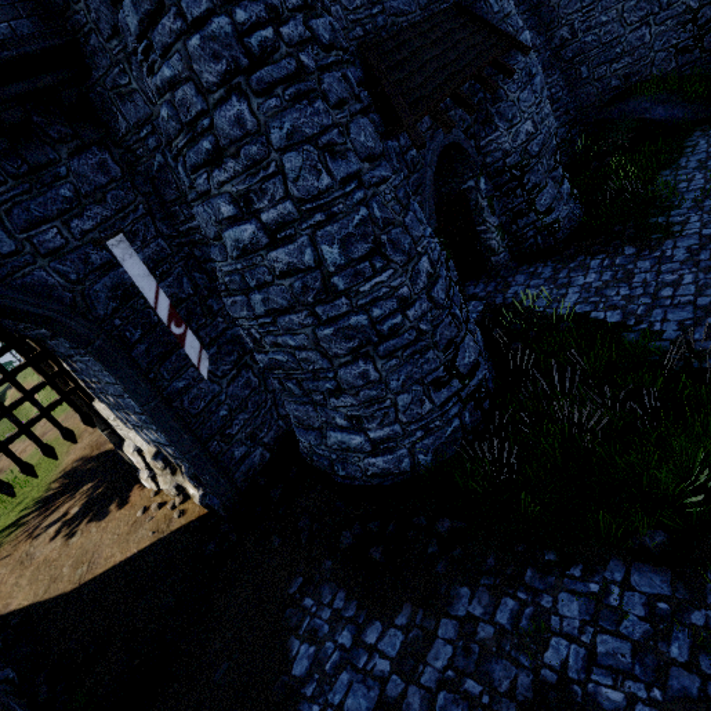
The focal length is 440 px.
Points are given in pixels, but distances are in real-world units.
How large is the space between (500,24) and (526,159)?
127 inches

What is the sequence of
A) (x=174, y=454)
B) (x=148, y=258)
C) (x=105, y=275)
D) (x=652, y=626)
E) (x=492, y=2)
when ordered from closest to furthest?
(x=652, y=626) < (x=105, y=275) < (x=148, y=258) < (x=174, y=454) < (x=492, y=2)

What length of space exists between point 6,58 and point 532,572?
399 inches

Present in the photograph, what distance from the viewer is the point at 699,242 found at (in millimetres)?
10425

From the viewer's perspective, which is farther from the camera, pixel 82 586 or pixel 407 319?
pixel 82 586

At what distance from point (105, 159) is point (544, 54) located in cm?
1644

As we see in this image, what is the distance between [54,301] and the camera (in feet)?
22.1

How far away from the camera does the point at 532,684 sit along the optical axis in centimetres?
515

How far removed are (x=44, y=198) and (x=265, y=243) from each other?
3698mm

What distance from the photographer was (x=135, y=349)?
7882 mm

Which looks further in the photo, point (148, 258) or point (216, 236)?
point (148, 258)

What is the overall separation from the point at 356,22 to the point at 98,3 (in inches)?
160

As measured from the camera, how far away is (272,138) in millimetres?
5862

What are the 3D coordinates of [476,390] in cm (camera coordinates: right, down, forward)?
(227, 66, 854)

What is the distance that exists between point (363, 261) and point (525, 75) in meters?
8.76

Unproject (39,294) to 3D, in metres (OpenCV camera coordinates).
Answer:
(-4.95, -0.95, 6.60)

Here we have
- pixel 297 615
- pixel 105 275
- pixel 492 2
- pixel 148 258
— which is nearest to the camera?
pixel 297 615

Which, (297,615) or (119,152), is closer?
(297,615)

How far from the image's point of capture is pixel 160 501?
445 inches

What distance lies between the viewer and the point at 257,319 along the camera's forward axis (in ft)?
25.4

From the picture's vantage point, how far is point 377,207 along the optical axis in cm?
645

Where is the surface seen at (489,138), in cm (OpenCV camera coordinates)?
(343, -563, 1178)

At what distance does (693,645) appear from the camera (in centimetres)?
494
